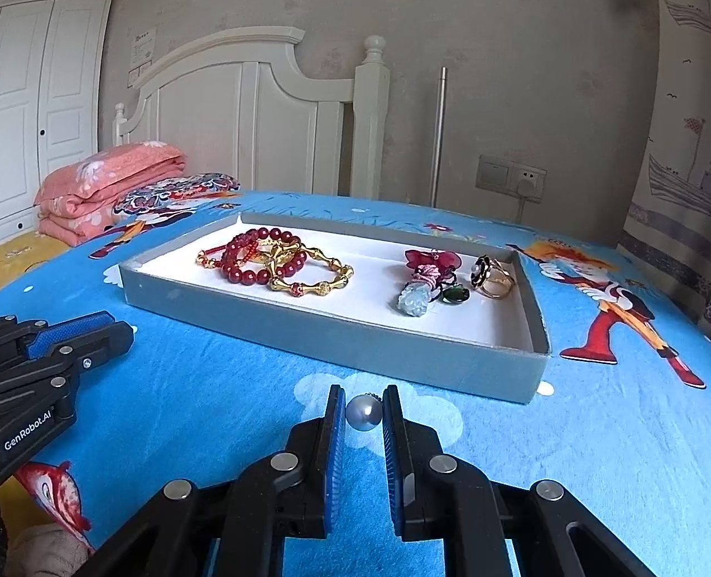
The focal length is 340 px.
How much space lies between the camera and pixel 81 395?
0.14 meters

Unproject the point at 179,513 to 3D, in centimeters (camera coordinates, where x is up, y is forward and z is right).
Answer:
(-4.4, 5.2, -3.6)

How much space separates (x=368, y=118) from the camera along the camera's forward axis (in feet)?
2.67

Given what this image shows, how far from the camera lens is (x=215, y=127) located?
1.07 metres

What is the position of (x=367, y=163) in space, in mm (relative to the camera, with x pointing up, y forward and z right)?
(330, 864, 30)

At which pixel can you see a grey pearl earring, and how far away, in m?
[364, 412], 0.115 m

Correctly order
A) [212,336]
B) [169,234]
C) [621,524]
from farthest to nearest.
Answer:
1. [169,234]
2. [212,336]
3. [621,524]

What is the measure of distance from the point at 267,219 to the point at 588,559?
0.36 meters

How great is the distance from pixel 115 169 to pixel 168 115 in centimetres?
40.6

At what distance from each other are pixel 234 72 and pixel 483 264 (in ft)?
3.70

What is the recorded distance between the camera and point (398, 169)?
2.938 ft

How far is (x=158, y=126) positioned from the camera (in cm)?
121.6

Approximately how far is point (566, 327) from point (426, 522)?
0.761 ft

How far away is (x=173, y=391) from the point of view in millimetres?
154

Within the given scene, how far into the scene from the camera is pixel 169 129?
1188 mm

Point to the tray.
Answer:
(339, 347)

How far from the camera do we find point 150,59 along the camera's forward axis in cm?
120.2

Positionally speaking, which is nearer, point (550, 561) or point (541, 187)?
point (550, 561)

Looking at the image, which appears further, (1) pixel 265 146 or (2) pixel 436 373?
(1) pixel 265 146
